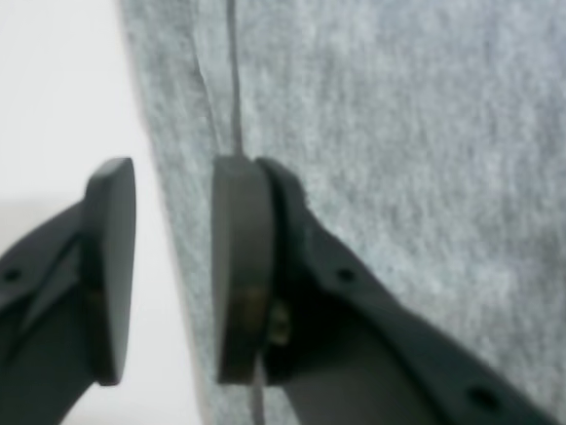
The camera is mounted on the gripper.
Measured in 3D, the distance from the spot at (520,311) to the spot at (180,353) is 4.0 in.
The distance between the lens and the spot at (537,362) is 6.4 in.
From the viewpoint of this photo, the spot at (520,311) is 6.4 in away.
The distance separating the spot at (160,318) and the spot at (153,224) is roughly 1.2 in.
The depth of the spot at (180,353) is 6.7 in.
